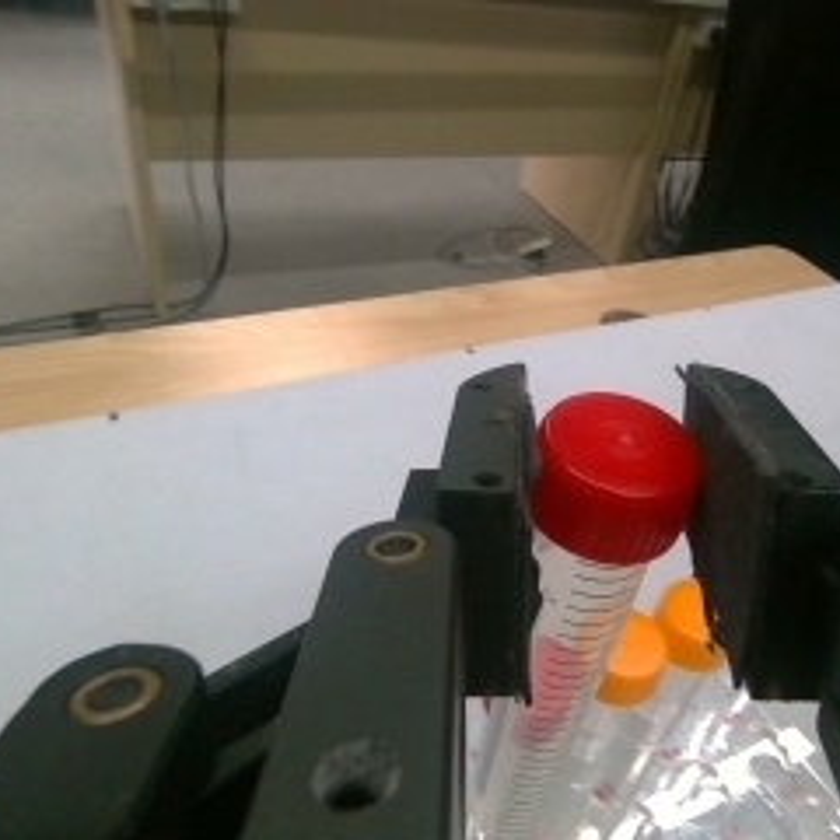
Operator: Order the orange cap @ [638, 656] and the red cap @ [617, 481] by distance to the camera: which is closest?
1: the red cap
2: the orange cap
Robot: 1
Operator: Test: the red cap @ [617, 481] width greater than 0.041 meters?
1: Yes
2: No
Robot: 2
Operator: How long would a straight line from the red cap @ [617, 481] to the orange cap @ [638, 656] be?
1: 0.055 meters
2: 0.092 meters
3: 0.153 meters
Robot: 2
